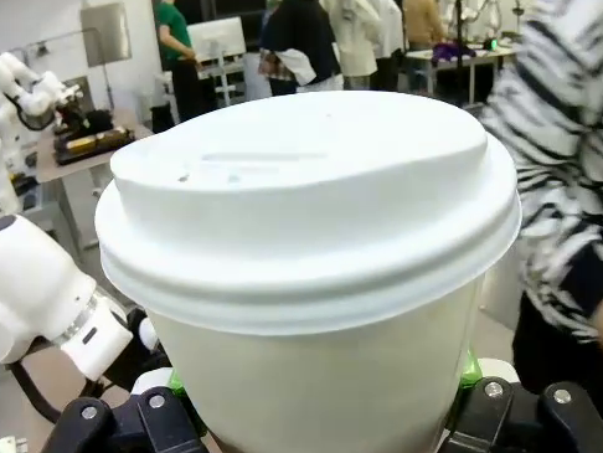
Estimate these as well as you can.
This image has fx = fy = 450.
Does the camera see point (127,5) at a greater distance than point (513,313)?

Yes.

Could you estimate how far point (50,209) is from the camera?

Approx. 1.81 metres.

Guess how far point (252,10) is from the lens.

Approx. 6.33 metres.

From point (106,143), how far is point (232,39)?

Approx. 3.32 metres.

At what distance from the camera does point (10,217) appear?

Approx. 0.41 metres.

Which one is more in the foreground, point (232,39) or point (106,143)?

Point (106,143).

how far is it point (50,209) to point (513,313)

Approx. 2.23 metres.

